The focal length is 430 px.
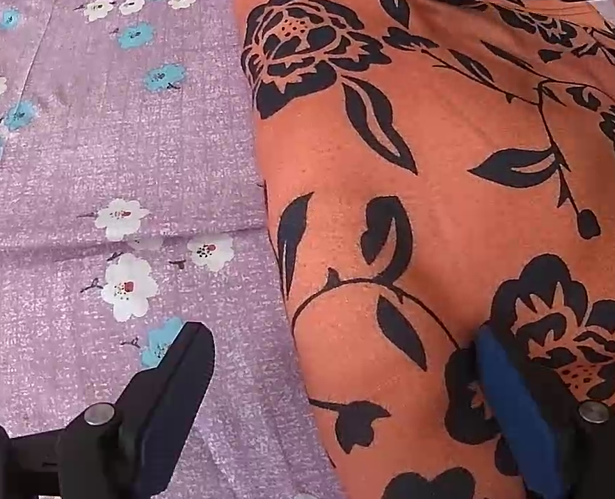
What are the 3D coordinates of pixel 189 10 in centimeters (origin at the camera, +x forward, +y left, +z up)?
(22.7, 7.6, 14.6)

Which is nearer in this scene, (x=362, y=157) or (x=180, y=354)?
(x=180, y=354)

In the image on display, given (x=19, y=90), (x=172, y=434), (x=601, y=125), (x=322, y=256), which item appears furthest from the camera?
(x=19, y=90)

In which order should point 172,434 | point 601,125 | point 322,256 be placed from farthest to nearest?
point 601,125
point 322,256
point 172,434

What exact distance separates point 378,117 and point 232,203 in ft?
0.23

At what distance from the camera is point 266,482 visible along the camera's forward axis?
12.2 cm

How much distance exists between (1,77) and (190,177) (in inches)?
6.38

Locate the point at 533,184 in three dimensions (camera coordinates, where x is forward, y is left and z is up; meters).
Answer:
(0.118, -0.070, 0.019)

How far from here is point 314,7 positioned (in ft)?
0.50

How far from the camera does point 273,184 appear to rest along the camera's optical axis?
12.7cm

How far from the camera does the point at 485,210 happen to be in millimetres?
114

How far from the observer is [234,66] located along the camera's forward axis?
20.5 centimetres

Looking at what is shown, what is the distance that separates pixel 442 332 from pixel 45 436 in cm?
9.6

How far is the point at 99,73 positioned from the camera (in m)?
0.20

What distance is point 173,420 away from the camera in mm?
86

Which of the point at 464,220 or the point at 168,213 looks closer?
the point at 464,220

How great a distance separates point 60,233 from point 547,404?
0.573 ft

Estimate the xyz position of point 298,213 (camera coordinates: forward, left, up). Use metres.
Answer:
(0.116, 0.002, 0.010)

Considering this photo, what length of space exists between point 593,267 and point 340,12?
0.13 m

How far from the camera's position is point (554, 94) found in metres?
0.14

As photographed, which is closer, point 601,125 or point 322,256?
point 322,256

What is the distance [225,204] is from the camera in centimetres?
16.7

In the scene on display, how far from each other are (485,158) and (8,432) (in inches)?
7.60
